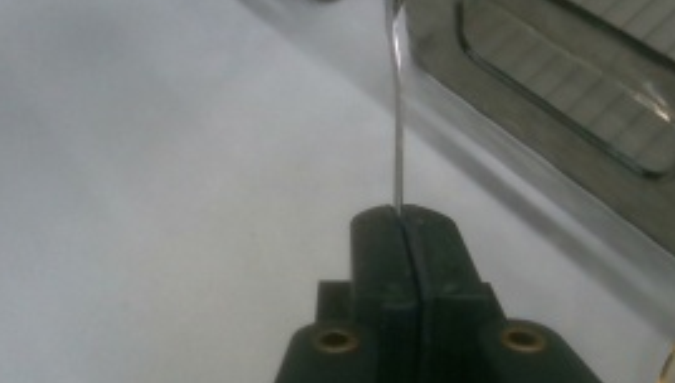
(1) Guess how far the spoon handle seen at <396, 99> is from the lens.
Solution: 9.1 inches.
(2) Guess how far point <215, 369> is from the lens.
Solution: 7.6 inches.
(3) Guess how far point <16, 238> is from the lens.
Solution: 9.3 inches.
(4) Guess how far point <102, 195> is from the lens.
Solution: 9.4 inches.
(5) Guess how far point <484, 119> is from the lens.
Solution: 8.7 inches.
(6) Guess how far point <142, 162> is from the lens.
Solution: 9.6 inches.
